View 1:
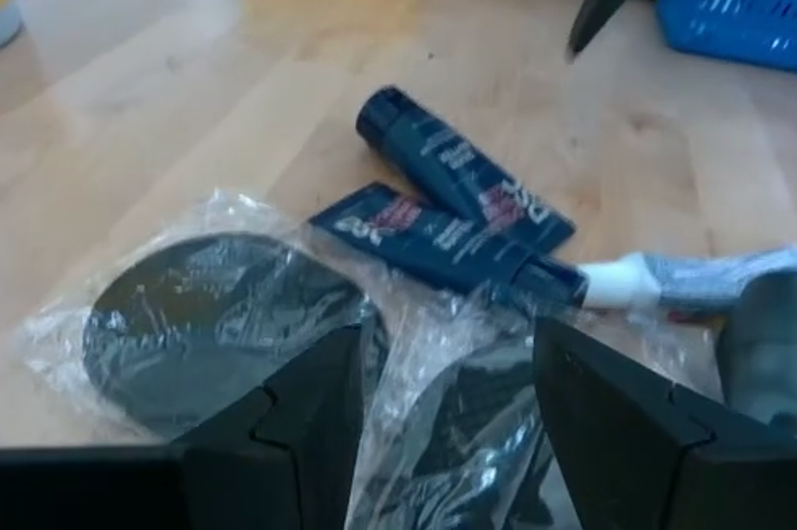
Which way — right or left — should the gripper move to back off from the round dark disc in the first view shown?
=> right
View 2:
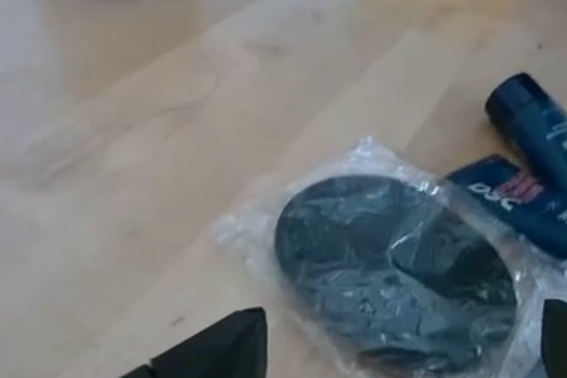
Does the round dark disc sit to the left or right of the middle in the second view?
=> right
